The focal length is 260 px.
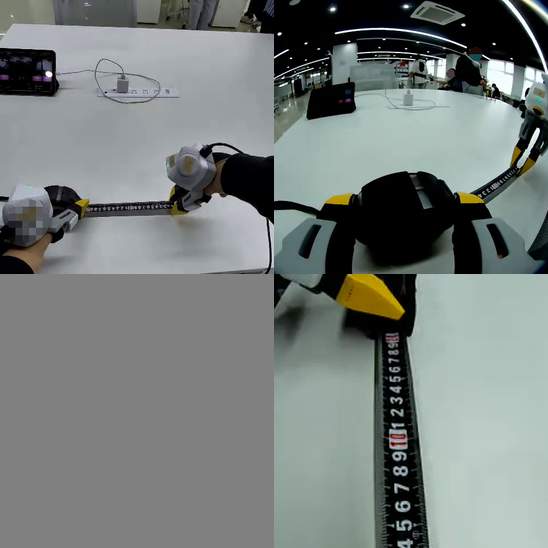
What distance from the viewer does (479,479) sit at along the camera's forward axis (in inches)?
5.73

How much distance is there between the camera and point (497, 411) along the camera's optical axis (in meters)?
0.175

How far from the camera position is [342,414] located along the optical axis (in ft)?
0.575

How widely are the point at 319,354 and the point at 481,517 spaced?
182 mm

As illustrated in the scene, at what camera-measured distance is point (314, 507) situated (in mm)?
137

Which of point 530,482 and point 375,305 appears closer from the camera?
point 530,482

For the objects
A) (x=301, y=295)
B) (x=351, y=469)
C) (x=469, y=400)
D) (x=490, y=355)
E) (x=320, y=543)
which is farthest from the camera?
(x=301, y=295)

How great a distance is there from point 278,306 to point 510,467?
1.038 feet

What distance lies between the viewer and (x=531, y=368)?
7.92 inches

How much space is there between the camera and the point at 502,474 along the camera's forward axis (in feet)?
0.483

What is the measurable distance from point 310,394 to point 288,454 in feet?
0.165

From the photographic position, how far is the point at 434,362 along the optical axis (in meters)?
0.203

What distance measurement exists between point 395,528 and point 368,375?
12.2cm

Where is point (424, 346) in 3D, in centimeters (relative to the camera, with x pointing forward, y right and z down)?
(21.5, 1.1, -5.4)

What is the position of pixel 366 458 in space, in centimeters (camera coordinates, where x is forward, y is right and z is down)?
(15.5, -2.7, 2.8)

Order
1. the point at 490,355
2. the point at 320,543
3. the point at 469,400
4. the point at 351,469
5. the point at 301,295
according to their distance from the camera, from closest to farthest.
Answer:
the point at 320,543, the point at 351,469, the point at 469,400, the point at 490,355, the point at 301,295

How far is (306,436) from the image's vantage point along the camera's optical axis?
0.545 feet

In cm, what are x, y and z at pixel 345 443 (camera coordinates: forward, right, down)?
(16.2, -4.2, 1.9)

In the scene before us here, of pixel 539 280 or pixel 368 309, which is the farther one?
pixel 539 280

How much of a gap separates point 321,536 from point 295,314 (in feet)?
0.801

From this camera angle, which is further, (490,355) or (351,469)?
(490,355)

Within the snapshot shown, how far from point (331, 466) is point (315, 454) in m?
0.015

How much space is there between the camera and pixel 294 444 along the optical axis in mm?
163
